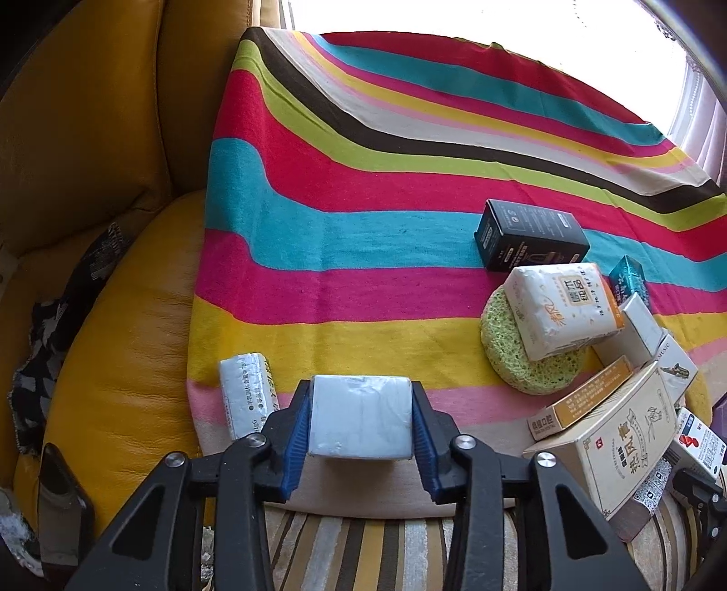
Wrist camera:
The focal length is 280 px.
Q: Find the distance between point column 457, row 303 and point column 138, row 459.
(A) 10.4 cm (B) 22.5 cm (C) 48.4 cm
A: B
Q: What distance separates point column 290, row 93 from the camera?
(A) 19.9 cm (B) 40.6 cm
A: A
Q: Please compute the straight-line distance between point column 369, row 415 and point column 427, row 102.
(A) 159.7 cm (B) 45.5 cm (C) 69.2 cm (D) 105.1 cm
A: B
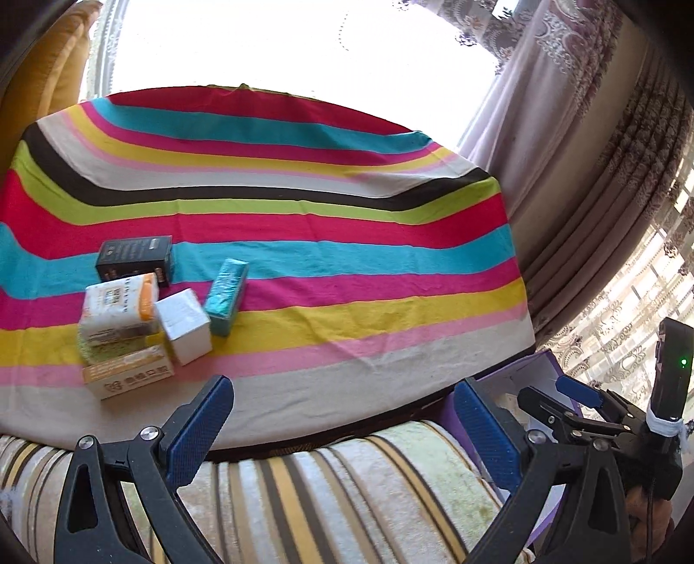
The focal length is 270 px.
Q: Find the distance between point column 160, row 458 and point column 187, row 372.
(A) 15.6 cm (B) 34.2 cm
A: A
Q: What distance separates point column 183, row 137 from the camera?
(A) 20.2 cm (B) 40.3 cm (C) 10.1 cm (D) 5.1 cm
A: B
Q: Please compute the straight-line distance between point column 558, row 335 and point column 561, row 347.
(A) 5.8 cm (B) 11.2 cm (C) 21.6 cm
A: A
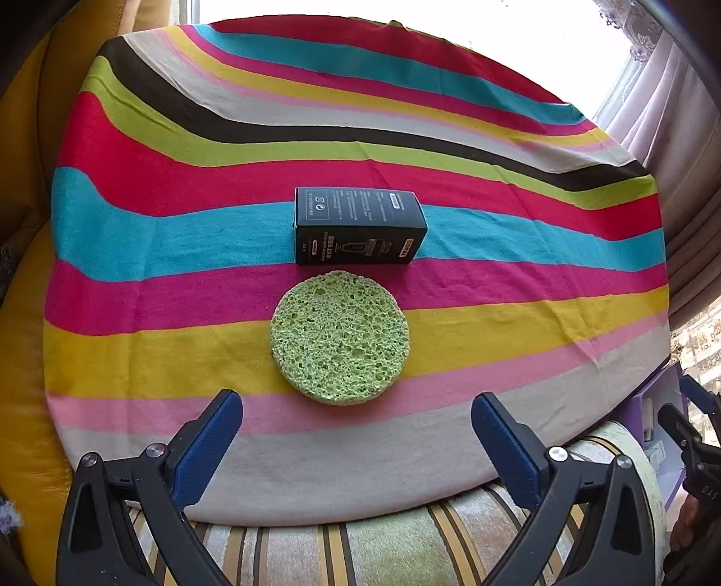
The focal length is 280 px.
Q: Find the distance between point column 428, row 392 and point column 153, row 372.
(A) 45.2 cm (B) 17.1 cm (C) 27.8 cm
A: B
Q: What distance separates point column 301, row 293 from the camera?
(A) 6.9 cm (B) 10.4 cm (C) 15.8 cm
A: C
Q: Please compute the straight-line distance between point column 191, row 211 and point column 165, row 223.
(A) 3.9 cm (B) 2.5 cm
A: B
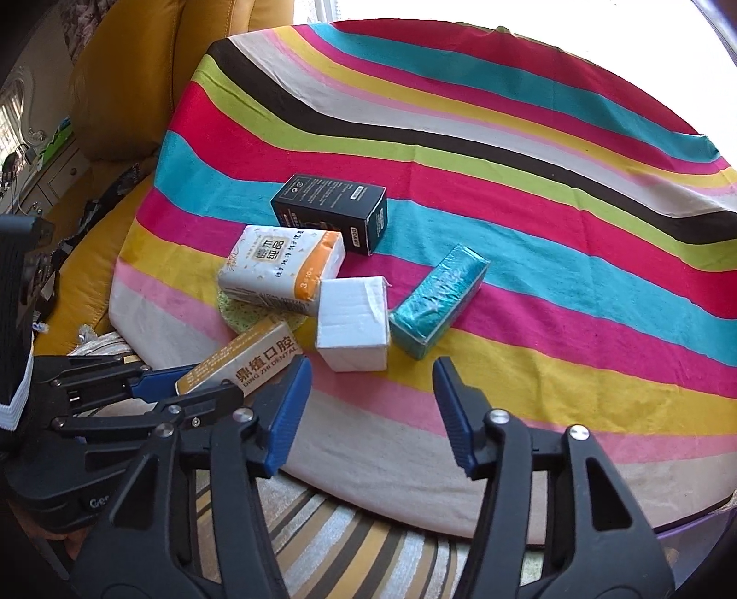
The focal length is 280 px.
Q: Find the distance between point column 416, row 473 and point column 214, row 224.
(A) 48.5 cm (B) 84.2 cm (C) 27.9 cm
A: C
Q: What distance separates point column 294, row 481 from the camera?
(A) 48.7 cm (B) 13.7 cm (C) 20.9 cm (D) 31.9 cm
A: B
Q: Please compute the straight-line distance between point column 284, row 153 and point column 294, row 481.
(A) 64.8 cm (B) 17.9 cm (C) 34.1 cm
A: C
